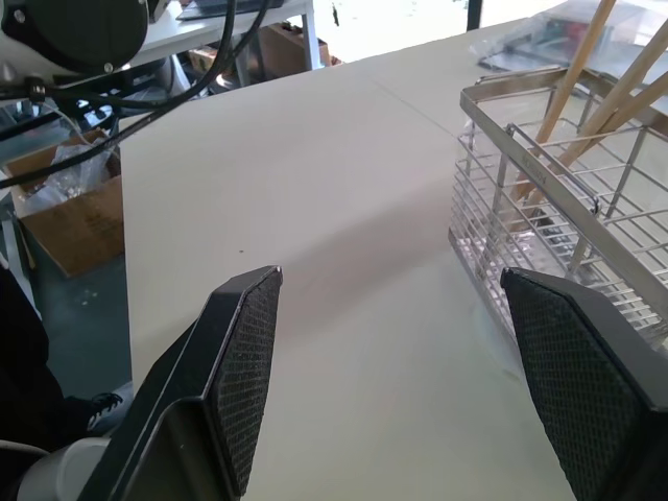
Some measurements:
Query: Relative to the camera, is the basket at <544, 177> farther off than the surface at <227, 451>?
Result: yes
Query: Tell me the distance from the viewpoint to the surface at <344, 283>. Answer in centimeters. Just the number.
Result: 34.6
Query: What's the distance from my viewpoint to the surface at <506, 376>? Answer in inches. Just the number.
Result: 10.7
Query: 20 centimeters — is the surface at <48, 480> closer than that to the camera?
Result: no
